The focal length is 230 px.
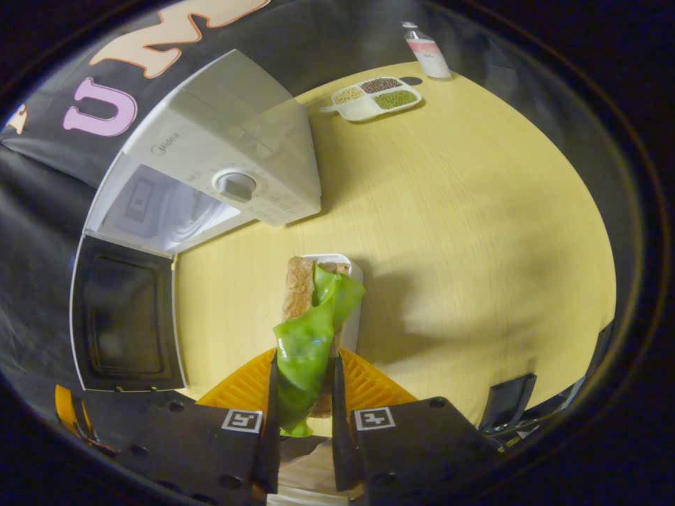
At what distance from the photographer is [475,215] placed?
0.221 m

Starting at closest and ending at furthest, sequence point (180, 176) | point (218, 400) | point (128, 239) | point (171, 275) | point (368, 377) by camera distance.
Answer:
point (218, 400)
point (368, 377)
point (180, 176)
point (128, 239)
point (171, 275)

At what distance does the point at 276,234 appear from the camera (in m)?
0.331

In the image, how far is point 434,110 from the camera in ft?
0.879

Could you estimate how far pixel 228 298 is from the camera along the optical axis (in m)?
0.340

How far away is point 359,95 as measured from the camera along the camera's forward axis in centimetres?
32.4

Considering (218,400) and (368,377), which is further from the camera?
(368,377)

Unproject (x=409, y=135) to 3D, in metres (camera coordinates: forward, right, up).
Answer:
(0.279, 0.113, 0.193)

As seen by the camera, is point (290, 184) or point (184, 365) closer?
point (290, 184)

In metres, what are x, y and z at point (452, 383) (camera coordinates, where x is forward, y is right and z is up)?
(0.181, 0.132, -0.154)

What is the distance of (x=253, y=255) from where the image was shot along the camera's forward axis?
1.115 feet

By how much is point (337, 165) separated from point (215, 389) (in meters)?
0.334

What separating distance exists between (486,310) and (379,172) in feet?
0.765

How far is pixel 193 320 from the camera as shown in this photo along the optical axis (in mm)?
365

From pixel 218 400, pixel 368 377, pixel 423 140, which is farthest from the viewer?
pixel 423 140

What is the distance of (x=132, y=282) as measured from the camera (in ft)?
1.027

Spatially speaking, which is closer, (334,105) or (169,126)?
(169,126)

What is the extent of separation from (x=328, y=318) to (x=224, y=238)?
0.350 m

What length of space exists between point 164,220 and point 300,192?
408mm

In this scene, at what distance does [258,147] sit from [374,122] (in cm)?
23.2

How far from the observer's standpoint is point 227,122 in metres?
0.138

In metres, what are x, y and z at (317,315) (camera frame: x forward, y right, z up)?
(0.109, -0.009, -0.036)

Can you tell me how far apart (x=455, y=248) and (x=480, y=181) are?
10.5 cm
